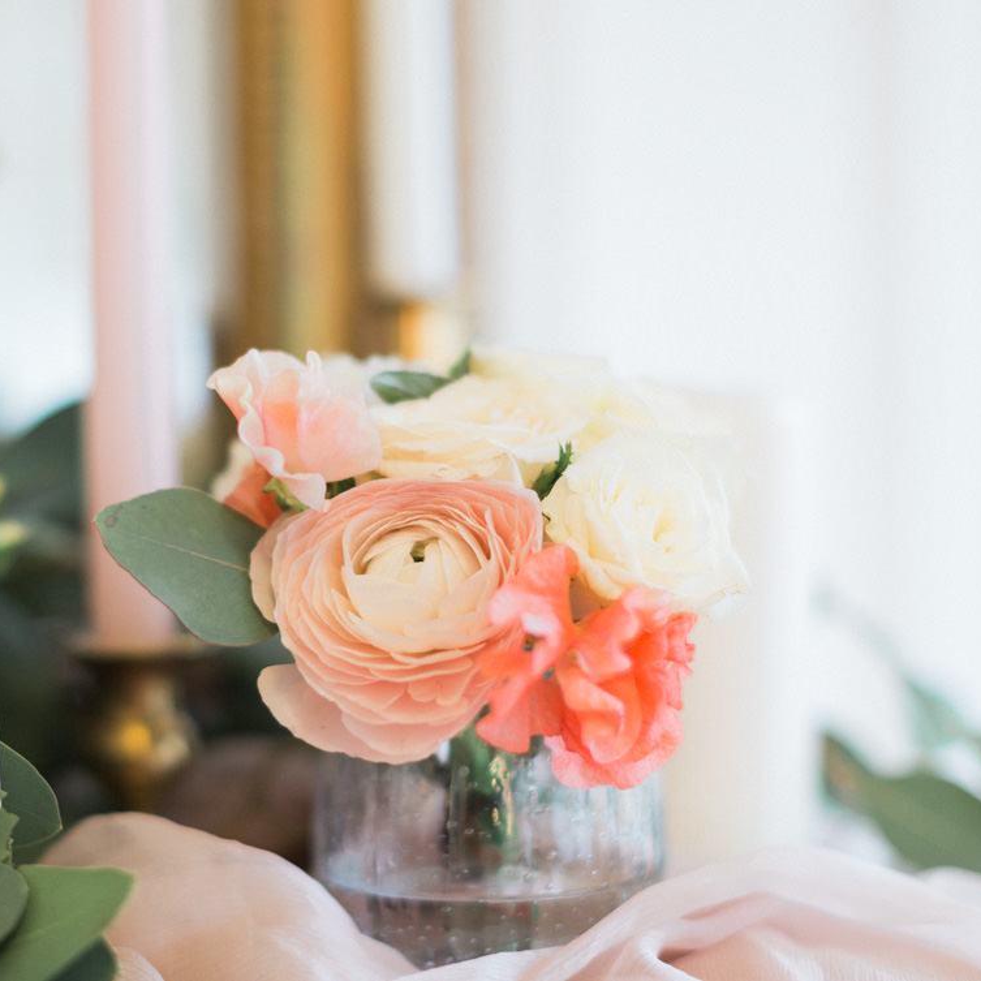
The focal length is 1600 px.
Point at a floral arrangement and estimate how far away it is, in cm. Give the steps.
Position in the image: (456, 554)
Edges: (103, 515), (743, 589)
Size in the image = √((743 - 103)² + (589 - 515)²) = 644 px
Actual size ≈ 16.2 cm
Depth = focal length × actual size / size in the image = 1600 × 16.2 / 644 = 40.2 cm
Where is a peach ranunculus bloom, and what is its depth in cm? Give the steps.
Position in the image: (390, 610)
Edges: (304, 740), (478, 481)
Size in the image = √((478 - 304)² + (740 - 481)²) = 312 px
Actual size ≈ 7.8 cm
Depth = focal length × actual size / size in the image = 1600 × 7.8 / 312 = 40.0 cm
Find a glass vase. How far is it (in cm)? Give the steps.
Position in the image: (480, 850)
Edges: (314, 844), (662, 853)
Size in the image = √((662 - 314)² + (853 - 844)²) = 348 px
Actual size ≈ 9.3 cm
Depth = focal length × actual size / size in the image = 1600 × 9.3 / 348 = 42.8 cm
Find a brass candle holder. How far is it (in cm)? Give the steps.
Position in the image: (138, 721)
Edges: (134, 809), (141, 653)
Size in the image = √((141 - 134)² + (809 - 653)²) = 156 px
Actual size ≈ 5.6 cm
Depth = focal length × actual size / size in the image = 1600 × 5.6 / 156 = 57.4 cm
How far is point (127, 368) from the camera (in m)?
0.574
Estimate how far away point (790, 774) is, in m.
0.554
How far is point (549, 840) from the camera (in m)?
0.426
